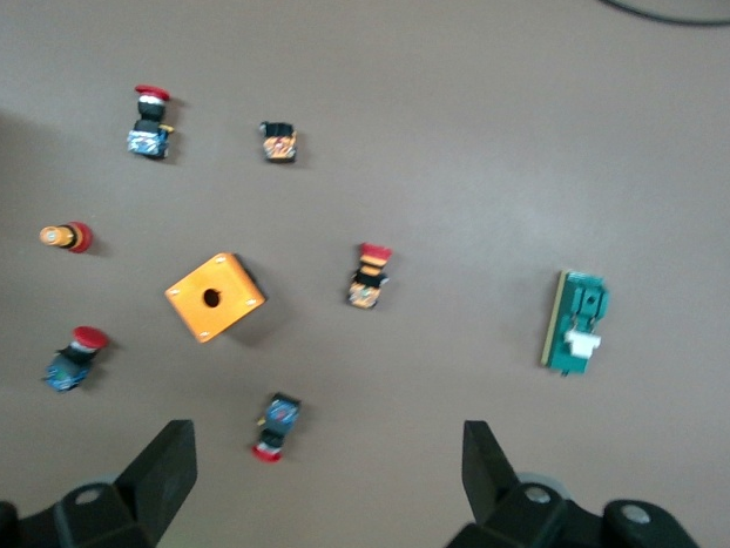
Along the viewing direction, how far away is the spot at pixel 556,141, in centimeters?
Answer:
55.4
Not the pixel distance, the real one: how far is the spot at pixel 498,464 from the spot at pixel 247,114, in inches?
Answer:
20.9
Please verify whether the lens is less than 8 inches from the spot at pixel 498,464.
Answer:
Yes
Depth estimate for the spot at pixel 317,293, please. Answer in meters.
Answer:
0.565
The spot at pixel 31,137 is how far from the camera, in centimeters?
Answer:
56.0
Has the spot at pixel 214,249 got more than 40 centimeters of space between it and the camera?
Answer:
Yes
